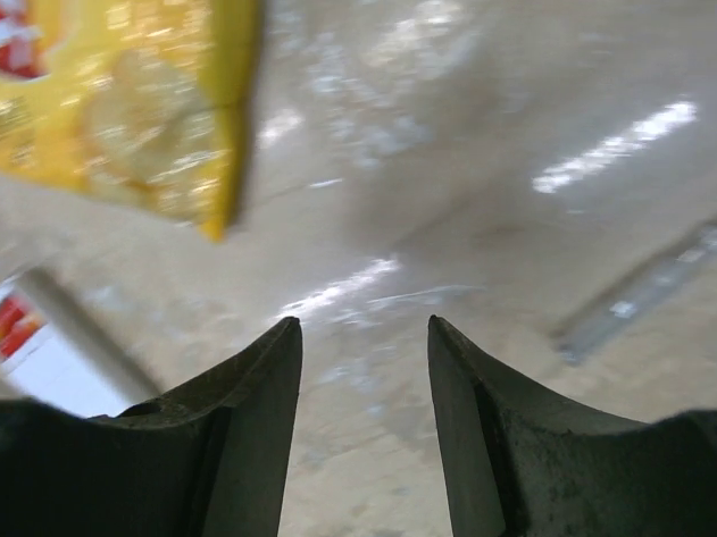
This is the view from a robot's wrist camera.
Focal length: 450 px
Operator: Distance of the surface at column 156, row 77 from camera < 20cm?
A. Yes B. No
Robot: A
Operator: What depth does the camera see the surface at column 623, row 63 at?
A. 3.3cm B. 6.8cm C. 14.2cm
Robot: C
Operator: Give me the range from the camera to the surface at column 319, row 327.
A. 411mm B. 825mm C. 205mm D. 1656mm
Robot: C
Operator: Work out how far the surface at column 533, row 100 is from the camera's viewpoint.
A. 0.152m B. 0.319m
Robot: A
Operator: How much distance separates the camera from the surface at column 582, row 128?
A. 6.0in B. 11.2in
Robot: A
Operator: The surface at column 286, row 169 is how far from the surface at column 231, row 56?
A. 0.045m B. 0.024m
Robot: A
